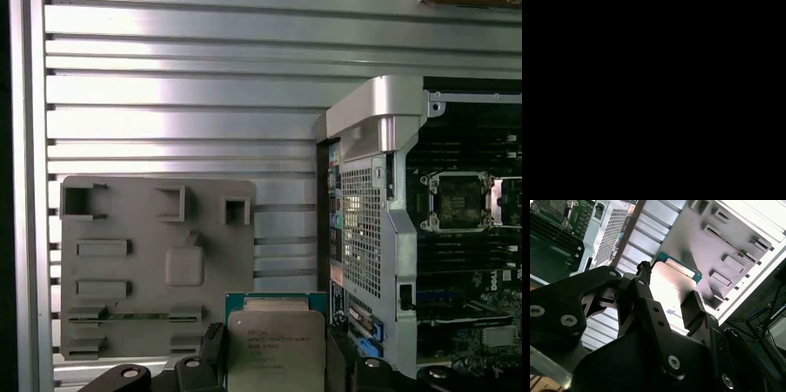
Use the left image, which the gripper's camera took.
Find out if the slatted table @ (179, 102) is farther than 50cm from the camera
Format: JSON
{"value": false}
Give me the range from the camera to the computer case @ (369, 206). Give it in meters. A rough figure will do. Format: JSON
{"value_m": 0.31}
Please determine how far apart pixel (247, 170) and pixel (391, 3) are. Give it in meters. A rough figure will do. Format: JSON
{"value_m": 0.28}
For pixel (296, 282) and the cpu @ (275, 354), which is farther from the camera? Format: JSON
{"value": "pixel (296, 282)"}
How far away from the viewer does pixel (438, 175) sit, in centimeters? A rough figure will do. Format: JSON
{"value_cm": 43}
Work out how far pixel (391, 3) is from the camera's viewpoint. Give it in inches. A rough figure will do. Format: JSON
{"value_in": 17}
